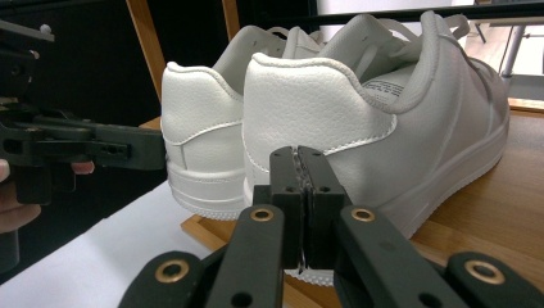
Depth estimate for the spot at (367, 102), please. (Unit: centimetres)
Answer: ~10.2 cm
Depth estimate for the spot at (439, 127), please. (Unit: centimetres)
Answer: ~12.4 cm
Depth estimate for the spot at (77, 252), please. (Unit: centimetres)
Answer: ~45.4 cm
